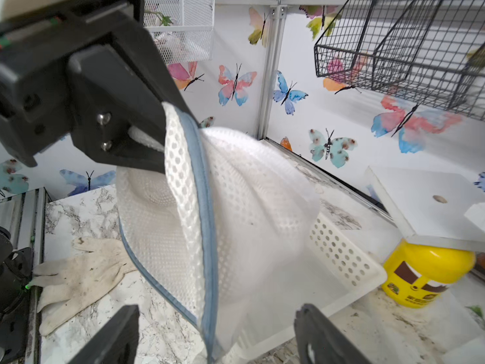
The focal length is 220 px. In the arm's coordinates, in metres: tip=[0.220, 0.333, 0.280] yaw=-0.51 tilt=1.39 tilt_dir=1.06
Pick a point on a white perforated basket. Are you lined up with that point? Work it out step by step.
White perforated basket: pixel (335, 275)
Where the gripper would land if lowered straight down: (213, 319)
Gap right in the image ≈ 0.228 m
Gap up in the image ≈ 0.196 m
Image right, in the arm's axes = (cos(yaw), sin(yaw)) = (cos(-0.51), sin(-0.51)) = (0.873, -0.488)
Image up, in the arm's axes = (-sin(yaw), cos(yaw)) = (0.488, 0.873)
Move = gap right · image right + gap up · image up = 0.228 · (0.873, -0.488) + 0.196 · (0.488, 0.873) = (0.295, 0.060) m
Target = tip + move = (0.220, 0.333) + (0.295, 0.060) = (0.515, 0.393) m
Distance to move = √(0.295² + 0.060²) = 0.301 m
Lined up (within 0.02 m)? 0.301 ≥ 0.02, so no
